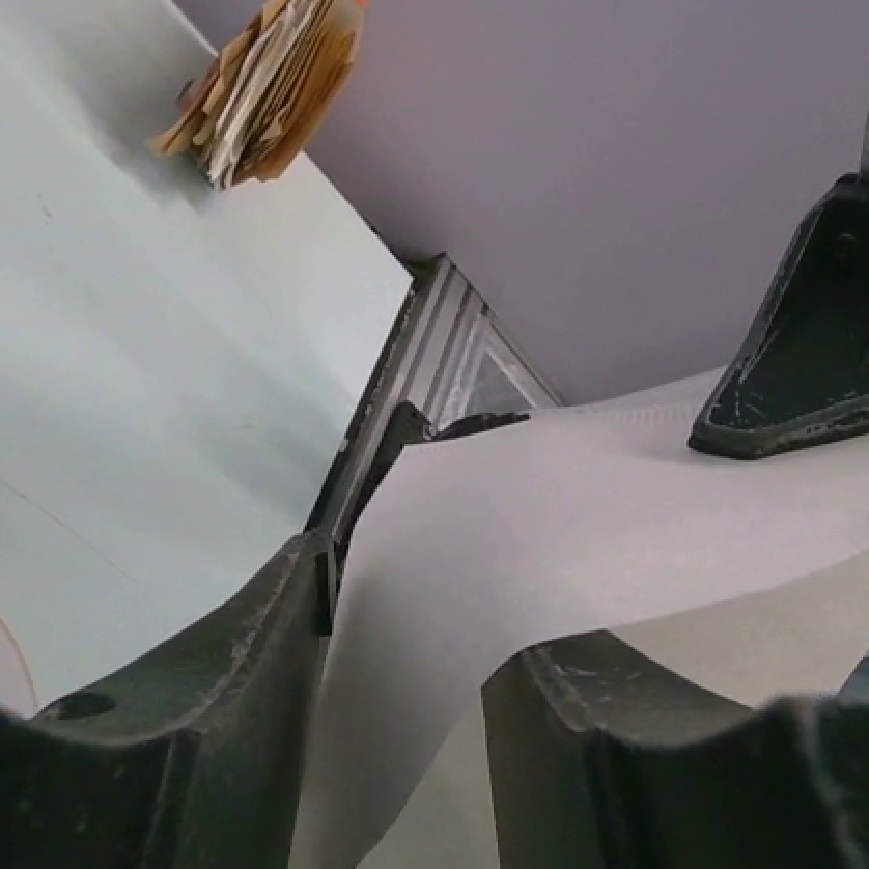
How close are the fingertips to the paper at column 650, row 521, distance-wise?
Approximately 48 millimetres.

